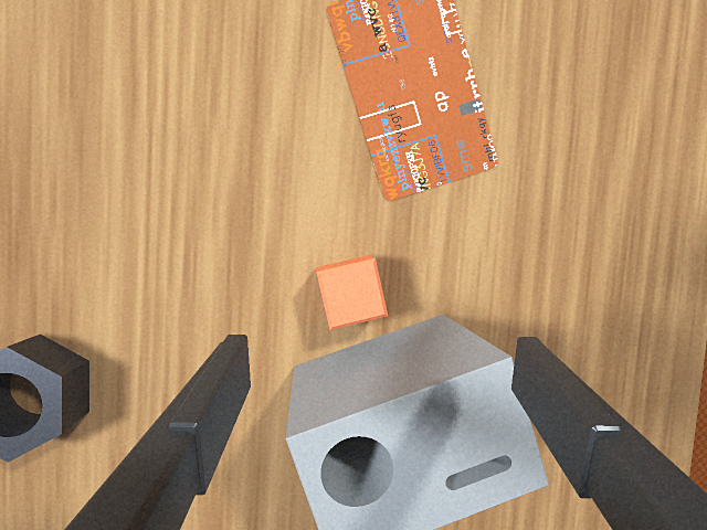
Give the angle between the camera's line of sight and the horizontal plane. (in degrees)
83
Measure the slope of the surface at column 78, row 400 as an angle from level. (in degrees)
90
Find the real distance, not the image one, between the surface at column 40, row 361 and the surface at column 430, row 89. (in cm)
19
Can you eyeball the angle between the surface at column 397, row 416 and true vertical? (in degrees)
90
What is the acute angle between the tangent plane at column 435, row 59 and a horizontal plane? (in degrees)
0
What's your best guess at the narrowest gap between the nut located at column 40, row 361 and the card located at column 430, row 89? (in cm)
14
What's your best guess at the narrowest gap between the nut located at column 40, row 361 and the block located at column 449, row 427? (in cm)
9
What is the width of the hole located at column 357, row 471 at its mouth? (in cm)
2
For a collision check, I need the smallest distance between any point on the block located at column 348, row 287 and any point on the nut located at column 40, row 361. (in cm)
10
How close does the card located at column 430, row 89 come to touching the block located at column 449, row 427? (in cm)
6
